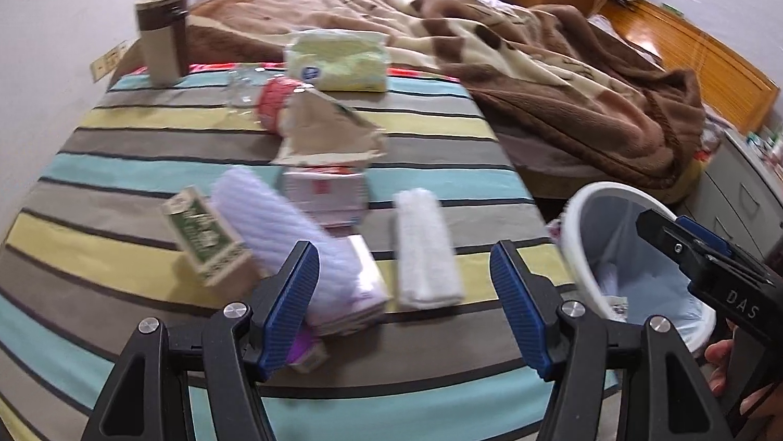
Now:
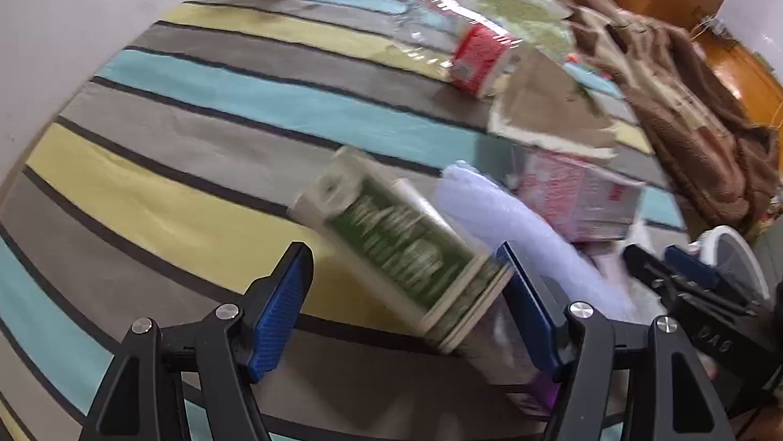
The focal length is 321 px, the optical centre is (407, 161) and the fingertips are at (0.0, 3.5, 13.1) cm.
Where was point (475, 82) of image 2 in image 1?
[274, 127]
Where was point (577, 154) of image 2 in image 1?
[339, 162]
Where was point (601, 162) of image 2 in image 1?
[364, 163]
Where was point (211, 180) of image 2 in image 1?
[113, 231]
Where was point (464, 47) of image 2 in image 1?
[263, 102]
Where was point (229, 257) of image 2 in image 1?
[126, 274]
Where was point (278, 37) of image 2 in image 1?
[152, 126]
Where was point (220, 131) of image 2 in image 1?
[117, 200]
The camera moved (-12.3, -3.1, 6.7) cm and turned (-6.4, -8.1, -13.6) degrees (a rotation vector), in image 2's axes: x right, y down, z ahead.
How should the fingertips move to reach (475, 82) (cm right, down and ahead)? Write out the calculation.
In image 1: (274, 127)
Lens distortion: too large to triangulate
Depth ≈ 23.2 cm
Right of the camera ≈ 5.1 cm
Down from the camera ≈ -6.0 cm
Offset = (right, down, depth) − fingertips = (5.1, -6.0, 23.2) − (0.0, 3.5, 13.1) = (5.1, -9.5, 10.1) cm
Between the fingers? no
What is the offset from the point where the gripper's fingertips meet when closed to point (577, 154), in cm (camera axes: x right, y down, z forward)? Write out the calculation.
In image 1: (339, 162)
Lens distortion: too large to triangulate
Depth ≈ 18.4 cm
Right of the camera ≈ 10.9 cm
Down from the camera ≈ -0.4 cm
Offset = (right, down, depth) − fingertips = (10.9, -0.4, 18.4) − (0.0, 3.5, 13.1) = (10.9, -3.9, 5.3) cm
Between the fingers? no
